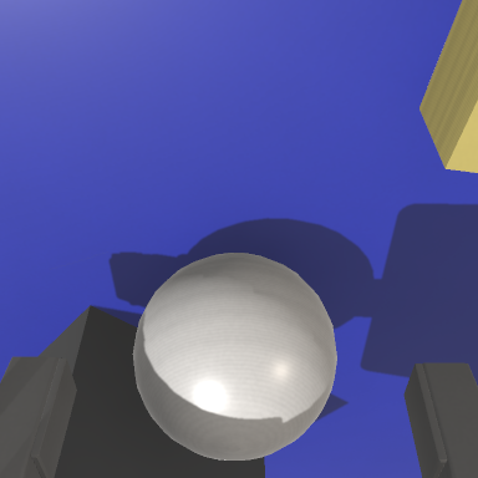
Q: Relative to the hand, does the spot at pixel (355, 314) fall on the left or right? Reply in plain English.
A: The lateral correction needed for the spot at pixel (355, 314) is to the right.
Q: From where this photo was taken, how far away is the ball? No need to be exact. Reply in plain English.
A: The distance from the camera to the ball is 10 cm.
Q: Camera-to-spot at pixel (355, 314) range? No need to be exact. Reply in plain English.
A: Seen from the camera, the spot at pixel (355, 314) lies at a depth of 15 cm.
